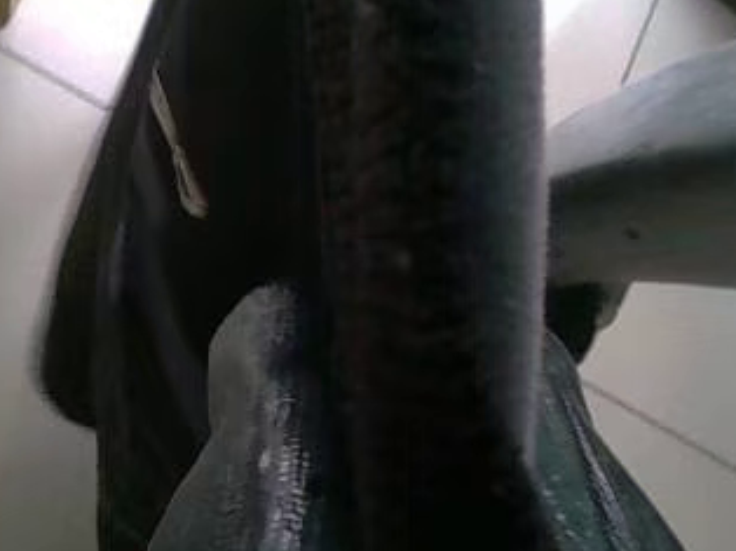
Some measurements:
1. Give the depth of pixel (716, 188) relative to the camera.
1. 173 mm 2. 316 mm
2
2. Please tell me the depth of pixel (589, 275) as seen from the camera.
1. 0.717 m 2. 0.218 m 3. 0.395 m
3
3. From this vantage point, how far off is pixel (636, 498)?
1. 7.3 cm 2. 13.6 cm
1
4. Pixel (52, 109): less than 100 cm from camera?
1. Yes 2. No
1
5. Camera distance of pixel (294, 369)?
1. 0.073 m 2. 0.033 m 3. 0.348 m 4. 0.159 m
1
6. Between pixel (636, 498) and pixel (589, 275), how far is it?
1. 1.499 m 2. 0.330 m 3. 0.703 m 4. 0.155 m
2
